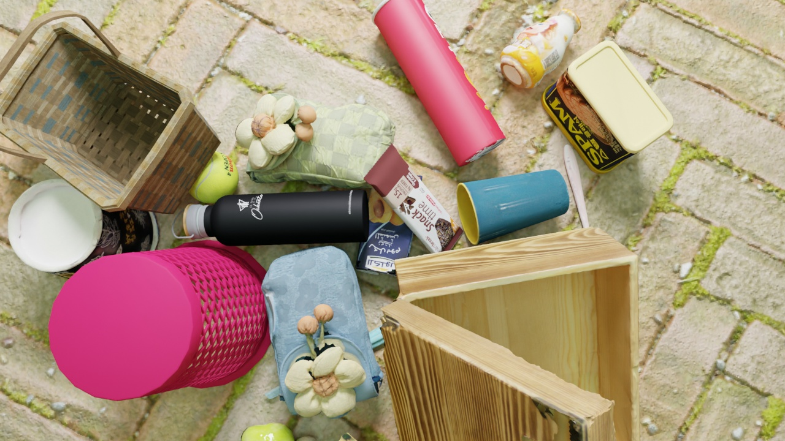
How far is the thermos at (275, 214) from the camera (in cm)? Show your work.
Edge pixels: (182, 220), (368, 214)
Real size across the line of sight ≈ 21.9 cm
Size in pixels = √((368 - 182)² + (220 - 214)²) = 186 px
Focal length ≈ 560 px
Depth = focal length · real size / size in pixels = 560 · 21.9 / 186 = 65.9 cm
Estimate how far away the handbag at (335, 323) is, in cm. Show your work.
Edge pixels: (292, 252), (337, 418)
Real size across the line of sight ≈ 19.5 cm
Size in pixels = √((337 - 292)² + (418 - 252)²) = 172 px
Depth = focal length · real size / size in pixels = 560 · 19.5 / 172 = 63.5 cm
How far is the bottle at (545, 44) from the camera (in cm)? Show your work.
Edge pixels: (506, 80), (574, 13)
Real size across the line of sight ≈ 12.1 cm
Size in pixels = √((574 - 506)² + (80 - 13)²) = 95 px
Depth = focal length · real size / size in pixels = 560 · 12.1 / 95 = 71.3 cm
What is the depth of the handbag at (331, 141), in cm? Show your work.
Edge pixels: (254, 114), (394, 134)
Real size across the line of sight ≈ 16.8 cm
Size in pixels = √((394 - 254)² + (134 - 114)²) = 141 px
Depth = focal length · real size / size in pixels = 560 · 16.8 / 141 = 66.7 cm
